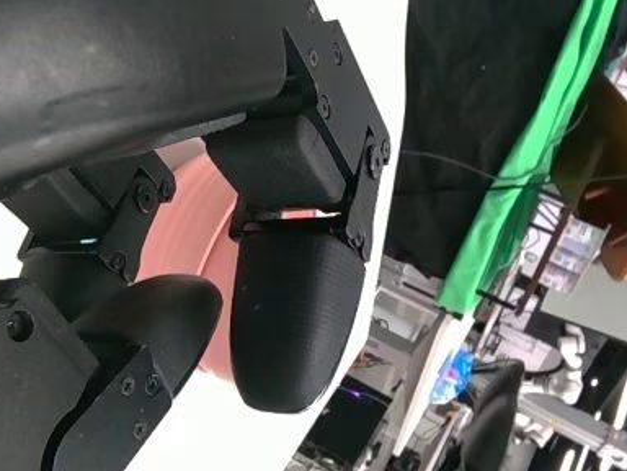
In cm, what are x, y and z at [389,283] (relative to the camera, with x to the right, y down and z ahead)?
(14.9, 9.6, 128.2)

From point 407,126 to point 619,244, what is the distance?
490 mm

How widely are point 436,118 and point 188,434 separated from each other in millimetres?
663

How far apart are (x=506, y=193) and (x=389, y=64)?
52.3cm

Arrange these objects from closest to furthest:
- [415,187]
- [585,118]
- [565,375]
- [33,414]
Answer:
[33,414]
[415,187]
[585,118]
[565,375]

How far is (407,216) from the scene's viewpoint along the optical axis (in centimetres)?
115.0

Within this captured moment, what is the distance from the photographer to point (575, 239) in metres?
1.079

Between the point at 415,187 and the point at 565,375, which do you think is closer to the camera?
the point at 415,187

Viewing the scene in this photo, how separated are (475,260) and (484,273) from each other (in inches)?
2.17

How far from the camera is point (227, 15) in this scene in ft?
0.277

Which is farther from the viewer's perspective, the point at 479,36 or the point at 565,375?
the point at 565,375

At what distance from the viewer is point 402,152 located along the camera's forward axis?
3.470 feet

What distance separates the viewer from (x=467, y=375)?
162.1cm

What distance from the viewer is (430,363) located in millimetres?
1430

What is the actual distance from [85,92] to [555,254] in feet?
3.748

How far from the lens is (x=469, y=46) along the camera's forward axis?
0.891 metres

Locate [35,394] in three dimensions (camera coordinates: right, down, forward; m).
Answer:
(-0.036, 0.021, 0.083)

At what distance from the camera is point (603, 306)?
5.093 feet

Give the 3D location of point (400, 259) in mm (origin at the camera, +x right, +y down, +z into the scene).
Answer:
(164, 45, 1228)

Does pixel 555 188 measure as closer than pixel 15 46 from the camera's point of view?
No

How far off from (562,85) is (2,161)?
93.1cm

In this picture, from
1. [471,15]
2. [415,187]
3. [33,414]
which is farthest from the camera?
[415,187]

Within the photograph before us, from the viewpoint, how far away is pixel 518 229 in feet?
3.922
